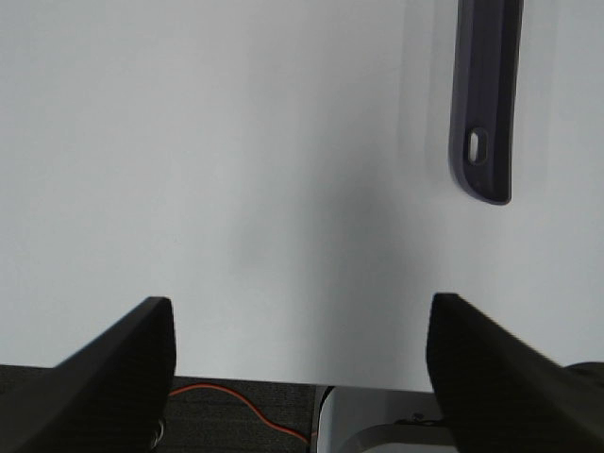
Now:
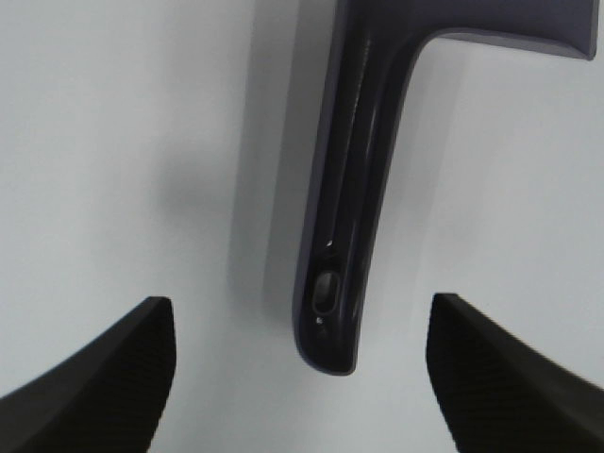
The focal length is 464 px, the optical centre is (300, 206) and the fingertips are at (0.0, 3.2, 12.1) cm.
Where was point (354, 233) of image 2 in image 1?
[496, 104]
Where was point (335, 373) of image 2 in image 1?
[494, 202]
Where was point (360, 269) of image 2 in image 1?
[505, 130]
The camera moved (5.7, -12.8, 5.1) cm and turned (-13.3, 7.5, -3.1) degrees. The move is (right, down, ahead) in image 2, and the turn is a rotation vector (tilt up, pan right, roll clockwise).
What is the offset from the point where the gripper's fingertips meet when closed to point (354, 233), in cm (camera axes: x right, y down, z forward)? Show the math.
In image 1: (496, 104)
Lens distortion: small
With the camera's turn undone = (496, 104) rotated by (13.3, -7.5, 3.1) degrees = (448, 1)
Disparity in y = 1 - 233 = -232 px
Pixels from centre = 1 - 206 = -205 px
Depth = (focal length · move down - pixels from centre · move ahead) / disparity = (464 · (-12.8) - (-205) · 5.1) / (-232) = (-5939.2 - (-1045.5)) / (-232) = -4893.7 / (-232) = 21.1 cm
Right of the camera = (x - centre x) · depth / focal length = (354 - 300) · 21.1 / 464 = 2.5 cm
Down from the camera = (y - centre y) · depth / focal length = (233 - 206) · 21.1 / 464 = 1.2 cm
From the fingertips = (right, down, depth) - fingertips = (2.5, 1.2, 21.1) - (0.0, 3.2, 12.1) = (2.5, -2.0, 9.0) cm
Between the fingers? no
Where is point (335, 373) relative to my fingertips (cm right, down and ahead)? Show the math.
In image 1: (494, 202)
Lens distortion: small
With the camera's turn undone = (494, 202) rotated by (13.3, -7.5, 3.1) degrees = (433, 104)
Disparity in y = 104 - 373 = -269 px
Pixels from centre = 104 - 206 = -102 px
Depth = (focal length · move down - pixels from centre · move ahead) / disparity = (464 · (-12.8) - (-102) · 5.1) / (-269) = (-5939.2 - (-520.2)) / (-269) = -5419 / (-269) = 20.1 cm
Right of the camera = (x - centre x) · depth / focal length = (335 - 300) · 20.1 / 464 = 1.5 cm
Down from the camera = (y - centre y) · depth / focal length = (373 - 206) · 20.1 / 464 = 7.2 cm
From the fingertips = (right, down, depth) - fingertips = (1.5, 7.2, 20.1) - (0.0, 3.2, 12.1) = (1.5, 4.0, 8.0) cm
Between the fingers? no
